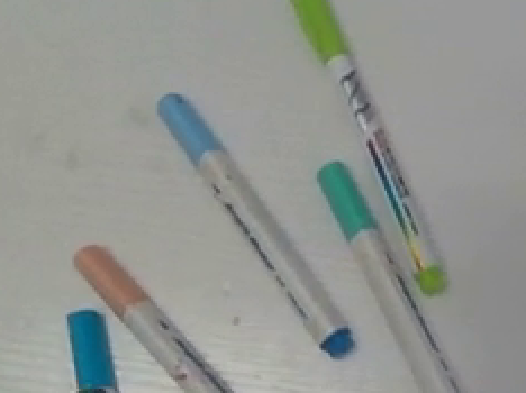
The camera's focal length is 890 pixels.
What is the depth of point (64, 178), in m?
0.35
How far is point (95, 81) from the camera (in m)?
0.35
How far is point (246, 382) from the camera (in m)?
0.33
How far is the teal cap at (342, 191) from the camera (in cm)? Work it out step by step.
True size ≈ 2.9 cm
Opposite edges: (329, 164), (361, 230)
Size in the image = sqrt((361 - 329)^2 + (230 - 164)^2) = 73 px
Depth = focal length * true size / size in the image = 890 * 2.9 / 73 = 35.4 cm
